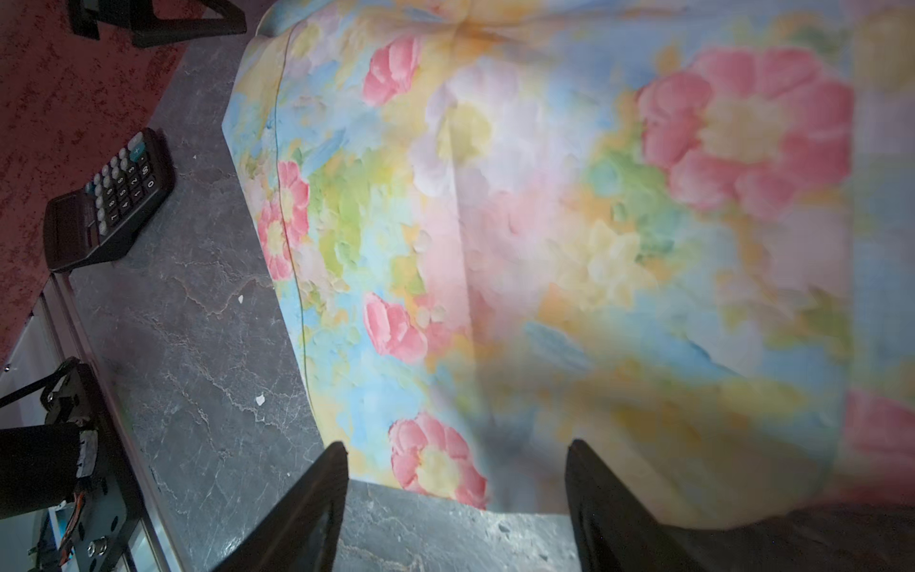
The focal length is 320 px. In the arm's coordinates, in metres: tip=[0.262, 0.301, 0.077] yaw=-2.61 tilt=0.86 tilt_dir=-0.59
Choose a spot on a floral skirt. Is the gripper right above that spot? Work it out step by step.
Floral skirt: pixel (583, 209)
Spot straight below the gripper: (493, 444)
Offset right in the image ≈ 0.043 m
Offset up in the image ≈ 0.072 m
Image right, in the arm's axes = (cos(yaw), sin(yaw)) = (cos(-2.61), sin(-2.61)) = (-0.862, -0.507)
Image up, in the arm's axes = (-sin(yaw), cos(yaw)) = (0.507, -0.862)
Move = offset right × image right + offset up × image up = 0.043 × (-0.862, -0.507) + 0.072 × (0.507, -0.862) = (-0.001, -0.084) m
New position = tip + move = (0.262, 0.301) + (-0.001, -0.084) = (0.261, 0.217) m
Distance to move = √((-0.001)² + (-0.084)²) = 0.084 m
Lined up (within 0.02 m)? 0.084 ≥ 0.02, so no
